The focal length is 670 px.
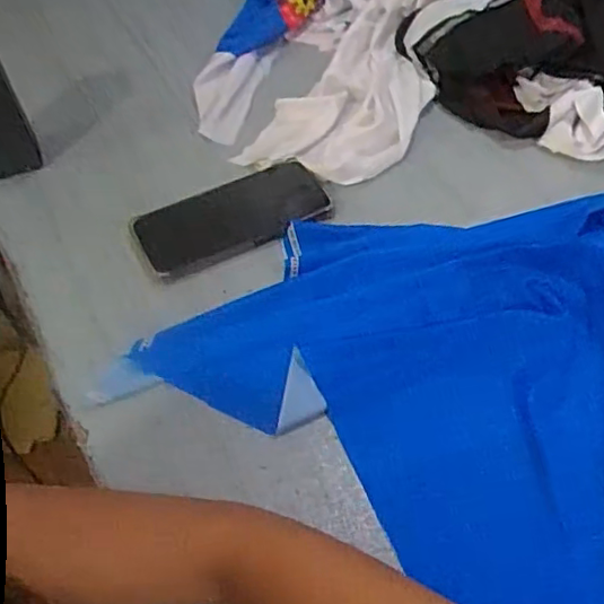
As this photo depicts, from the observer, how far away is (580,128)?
2.054ft

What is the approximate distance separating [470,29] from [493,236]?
242mm

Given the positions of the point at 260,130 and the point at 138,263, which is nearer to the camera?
the point at 138,263

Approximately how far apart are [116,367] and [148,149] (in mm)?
289

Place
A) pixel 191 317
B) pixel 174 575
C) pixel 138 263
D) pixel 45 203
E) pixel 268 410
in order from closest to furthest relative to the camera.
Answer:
pixel 174 575 < pixel 268 410 < pixel 191 317 < pixel 138 263 < pixel 45 203

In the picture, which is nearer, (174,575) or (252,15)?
(174,575)

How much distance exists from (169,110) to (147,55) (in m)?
0.137

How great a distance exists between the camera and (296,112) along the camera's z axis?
0.695 meters

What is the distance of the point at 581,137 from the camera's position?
2.039 feet

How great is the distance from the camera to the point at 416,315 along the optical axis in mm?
522

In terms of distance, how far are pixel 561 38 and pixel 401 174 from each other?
0.685 feet

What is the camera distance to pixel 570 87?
0.664 m

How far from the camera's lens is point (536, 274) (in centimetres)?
53.5

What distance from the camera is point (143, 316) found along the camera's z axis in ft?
1.816

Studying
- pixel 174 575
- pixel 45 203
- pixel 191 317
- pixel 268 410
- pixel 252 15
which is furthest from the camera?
pixel 252 15

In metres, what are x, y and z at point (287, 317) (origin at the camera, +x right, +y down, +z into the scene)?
(-0.011, 0.013, 0.532)

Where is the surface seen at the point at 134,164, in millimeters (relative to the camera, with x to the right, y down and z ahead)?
(-171, -141, 708)

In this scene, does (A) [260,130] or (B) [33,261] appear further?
(A) [260,130]

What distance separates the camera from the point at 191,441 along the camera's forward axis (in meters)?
0.475

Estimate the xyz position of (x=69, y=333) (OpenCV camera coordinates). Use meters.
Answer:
(-0.190, 0.027, 0.558)

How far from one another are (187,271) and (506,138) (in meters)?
0.343

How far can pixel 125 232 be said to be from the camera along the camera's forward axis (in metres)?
0.624

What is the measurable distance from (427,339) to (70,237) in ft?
1.134
